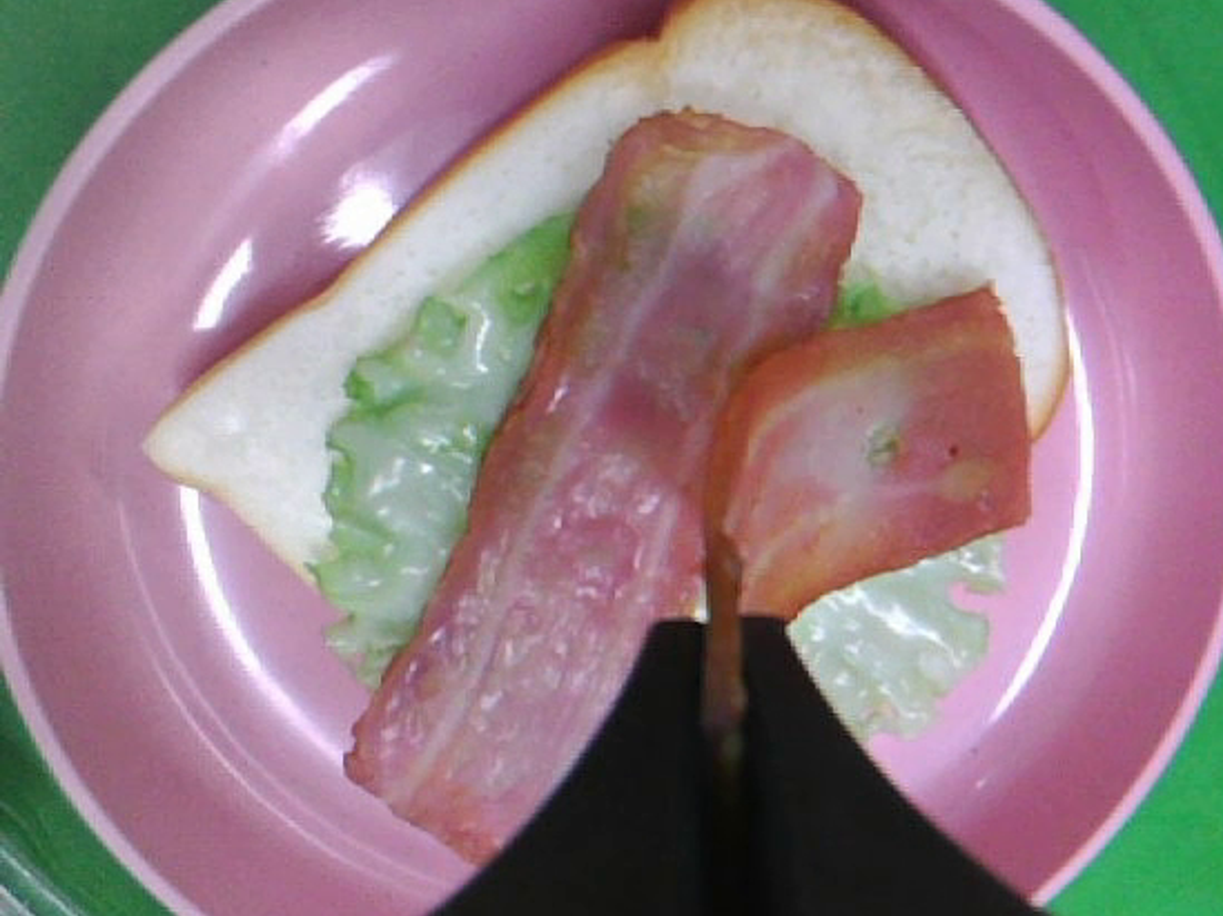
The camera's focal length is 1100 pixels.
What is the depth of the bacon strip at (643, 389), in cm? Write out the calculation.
Physical size ≈ 13.0 cm
Endpoints: (434, 834), (765, 133)
Apparent size = √((765 - 434)² + (834 - 133)²) = 775 px
Distance from the camera = focal length × physical size / apparent size = 1100 × 13.0 / 775 = 18.5 cm
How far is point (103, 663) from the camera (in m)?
0.186
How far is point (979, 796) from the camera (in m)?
0.221
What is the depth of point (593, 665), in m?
0.184
